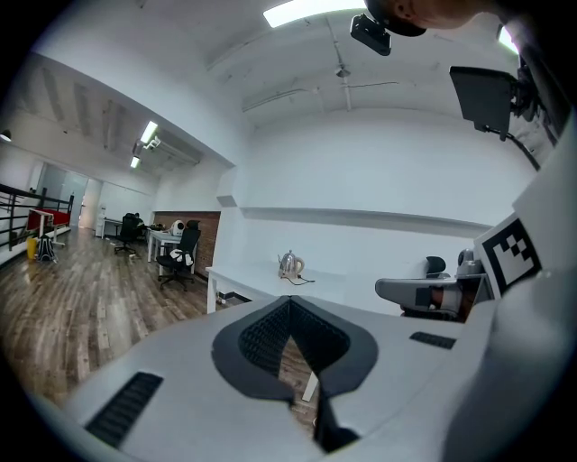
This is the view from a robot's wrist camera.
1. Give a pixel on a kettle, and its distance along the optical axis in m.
290,263, 1.13 m
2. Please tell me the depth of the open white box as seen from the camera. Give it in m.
I can't answer that: there isn't an open white box in the photo.
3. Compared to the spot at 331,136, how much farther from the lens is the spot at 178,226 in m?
~1.19 m
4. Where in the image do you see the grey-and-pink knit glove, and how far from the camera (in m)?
I can't answer that: there isn't a grey-and-pink knit glove in the photo.
